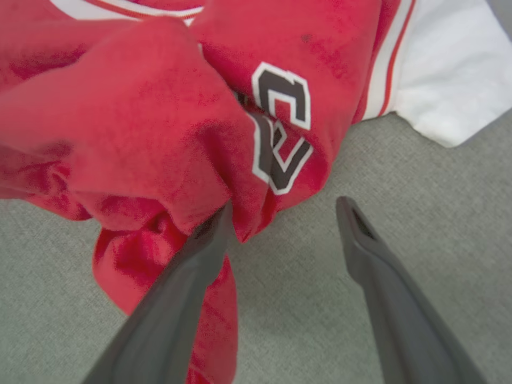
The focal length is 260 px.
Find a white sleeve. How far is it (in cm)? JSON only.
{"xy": [465, 81], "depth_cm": 13.6}
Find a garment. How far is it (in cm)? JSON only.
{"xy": [129, 118], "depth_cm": 6.9}
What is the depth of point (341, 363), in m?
0.14
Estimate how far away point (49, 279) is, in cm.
15.2
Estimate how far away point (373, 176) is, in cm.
15.0
